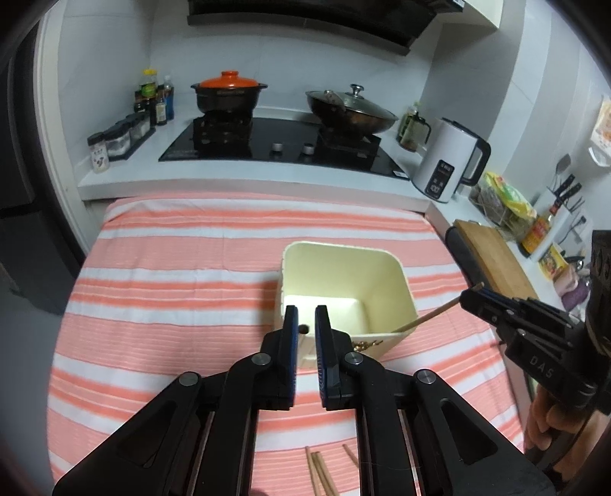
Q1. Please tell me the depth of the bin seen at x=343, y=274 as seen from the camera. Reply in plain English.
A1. The z-distance from the camera to the bin seen at x=343, y=274 is 13.4 in.

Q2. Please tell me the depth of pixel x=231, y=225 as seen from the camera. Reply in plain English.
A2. The z-distance from the camera to pixel x=231, y=225 is 18.5 in.

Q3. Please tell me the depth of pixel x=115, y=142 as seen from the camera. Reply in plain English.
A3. The z-distance from the camera to pixel x=115, y=142 is 18.2 in.

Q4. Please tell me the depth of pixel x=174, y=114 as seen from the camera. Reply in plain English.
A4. The z-distance from the camera to pixel x=174, y=114 is 31.8 in.

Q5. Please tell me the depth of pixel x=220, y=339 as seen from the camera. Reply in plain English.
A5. The z-distance from the camera to pixel x=220, y=339 is 12.2 in.

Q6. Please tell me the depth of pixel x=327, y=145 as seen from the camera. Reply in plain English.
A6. The z-distance from the camera to pixel x=327, y=145 is 28.6 in.

